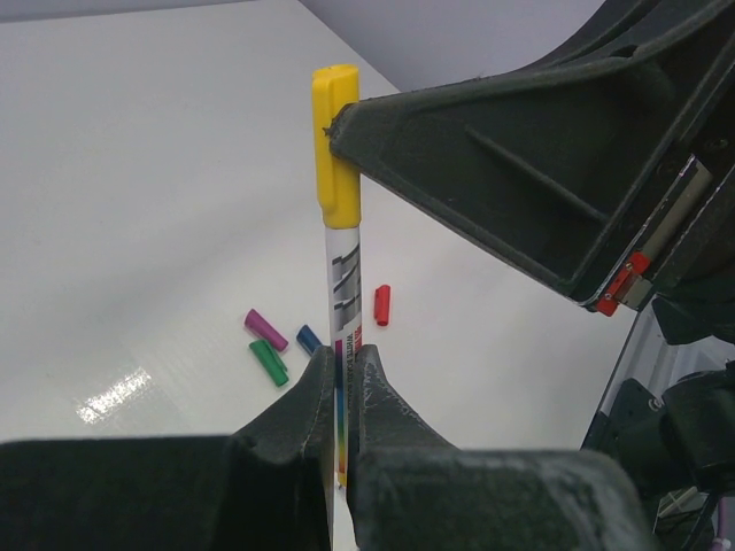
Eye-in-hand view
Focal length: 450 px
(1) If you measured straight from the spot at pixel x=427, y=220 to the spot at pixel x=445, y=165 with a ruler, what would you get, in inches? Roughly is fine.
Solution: 16
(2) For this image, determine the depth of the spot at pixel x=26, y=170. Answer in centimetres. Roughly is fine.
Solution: 37
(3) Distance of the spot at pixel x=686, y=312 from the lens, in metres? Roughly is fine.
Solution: 0.20
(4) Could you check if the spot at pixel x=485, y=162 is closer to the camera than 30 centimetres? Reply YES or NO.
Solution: YES
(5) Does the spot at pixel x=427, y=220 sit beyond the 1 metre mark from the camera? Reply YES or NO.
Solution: NO
